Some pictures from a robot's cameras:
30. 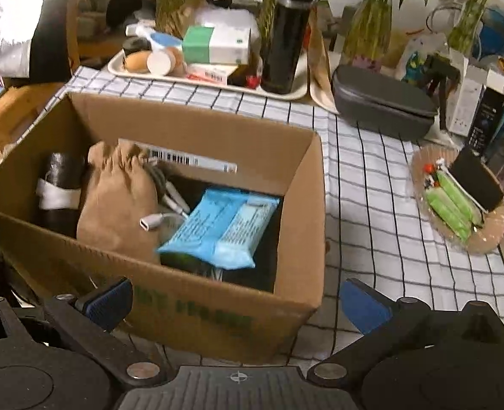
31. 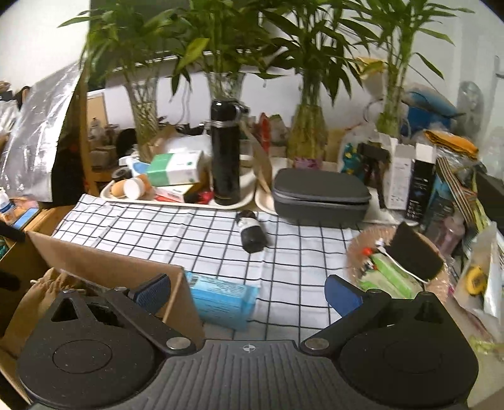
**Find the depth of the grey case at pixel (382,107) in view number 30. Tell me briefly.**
Maybe 0.520 m.

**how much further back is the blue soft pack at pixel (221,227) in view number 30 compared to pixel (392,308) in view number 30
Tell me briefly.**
About 0.181 m further away.

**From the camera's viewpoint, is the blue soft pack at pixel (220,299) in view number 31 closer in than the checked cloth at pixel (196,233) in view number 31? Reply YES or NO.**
YES.

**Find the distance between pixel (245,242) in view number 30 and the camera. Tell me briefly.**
About 0.251 m from the camera.

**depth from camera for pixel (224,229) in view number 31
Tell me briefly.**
0.489 m, roughly.

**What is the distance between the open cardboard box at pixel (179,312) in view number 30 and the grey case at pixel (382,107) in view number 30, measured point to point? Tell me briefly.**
Around 0.487 m.

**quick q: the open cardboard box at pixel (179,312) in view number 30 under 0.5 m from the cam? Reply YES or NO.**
YES.

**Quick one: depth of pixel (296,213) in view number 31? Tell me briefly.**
Around 0.465 m.

